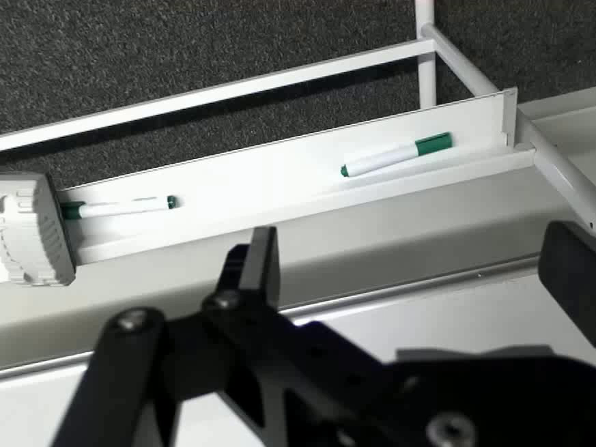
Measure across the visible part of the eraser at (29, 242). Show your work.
Physical span: about 14.8 cm
Edge pixels: (11, 173), (40, 285)
Span in the image = sqrt((40 - 11)^2 + (285 - 173)^2) = 116 px
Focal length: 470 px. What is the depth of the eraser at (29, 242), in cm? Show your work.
Depth = focal length * physical span / span in the image = 470 * 14.8 / 116 = 60.0 cm
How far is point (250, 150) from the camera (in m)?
0.559
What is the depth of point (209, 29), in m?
1.078
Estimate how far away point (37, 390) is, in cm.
69.4
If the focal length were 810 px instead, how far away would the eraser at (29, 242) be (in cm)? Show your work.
Depth = focal length * physical span / span in the image = 810 * 14.8 / 116 = 103.3 cm
